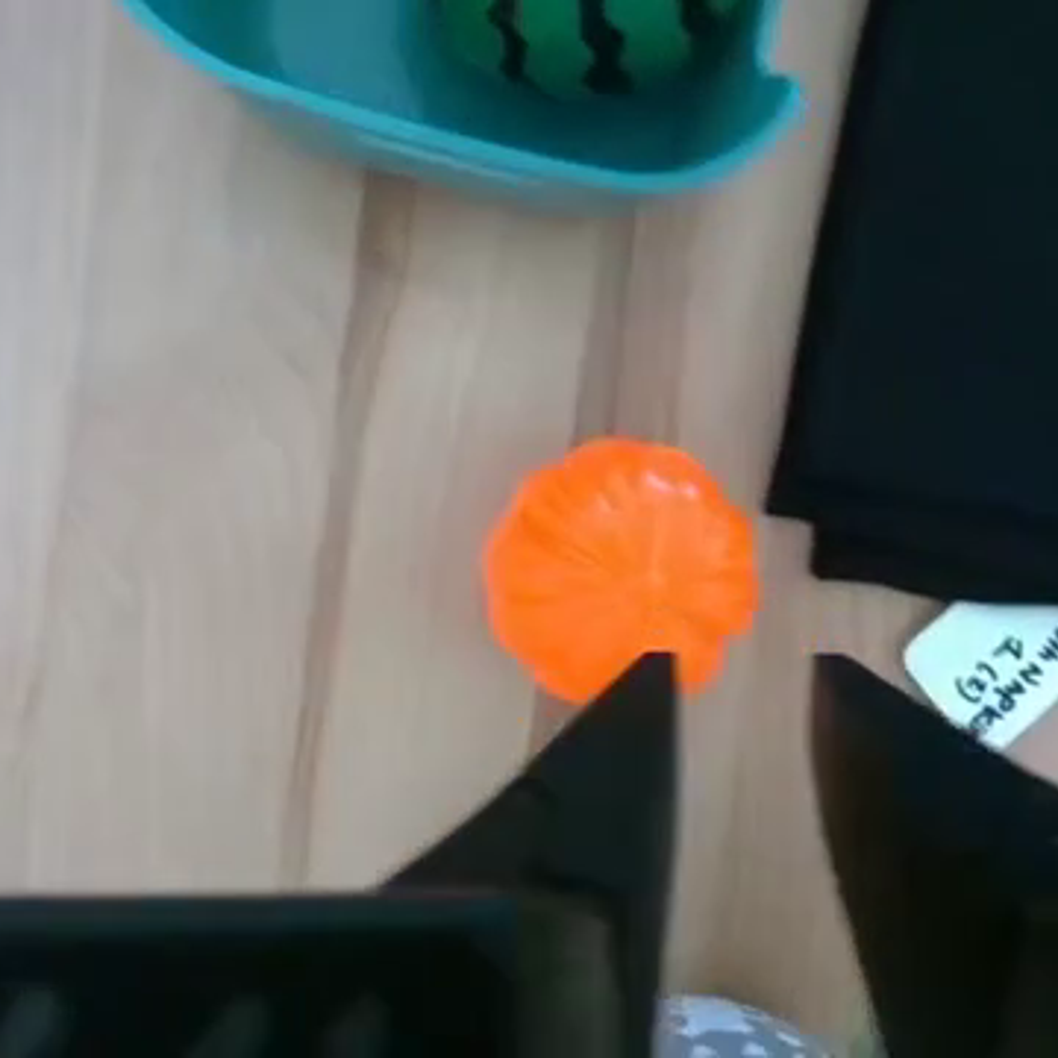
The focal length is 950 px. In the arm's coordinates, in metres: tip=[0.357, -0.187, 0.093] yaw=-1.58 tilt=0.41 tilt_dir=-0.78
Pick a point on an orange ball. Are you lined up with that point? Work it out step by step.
Orange ball: at (621, 545)
Spot straight below the gripper: (627, 628)
Error right in the picture ≈ 0.000 m
Error up in the picture ≈ 0.014 m
Picture right, in the arm's axes = (cos(yaw), sin(yaw)) = (cos(-1.58), sin(-1.58)) = (-0.009, -1.000)
Picture up, in the arm's axes = (-sin(yaw), cos(yaw)) = (1.000, -0.009)
Move = error right · picture right + error up · picture up = 0.000 · (-0.009, -1.000) + 0.014 · (1.000, -0.009) = (0.014, 0.000) m
Goal = tip + move = (0.357, -0.187) + (0.014, 0.000) = (0.371, -0.187) m
Length of the move = √(0.014² + 0.000²) = 0.014 m
Lined up (within 0.02 m)? 0.014 < 0.02, so yes
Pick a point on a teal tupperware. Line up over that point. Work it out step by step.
Teal tupperware: at (348, 69)
Spot straight below the gripper: (627, 628)
Error right in the picture ≈ -0.045 m
Error up in the picture ≈ 0.104 m
Picture right, in the arm's axes = (cos(yaw), sin(yaw)) = (cos(-1.58), sin(-1.58)) = (-0.009, -1.000)
Picture up, in the arm's axes = (-sin(yaw), cos(yaw)) = (1.000, -0.009)
Move = error right · picture right + error up · picture up = -0.045 · (-0.009, -1.000) + 0.104 · (1.000, -0.009) = (0.104, 0.044) m
Goal = tip + move = (0.357, -0.187) + (0.104, 0.044) = (0.461, -0.143) m
Length of the move = √(0.104² + 0.044²) = 0.113 m
Lined up to begin with (within 0.02 m)? 0.113 ≥ 0.02, so no
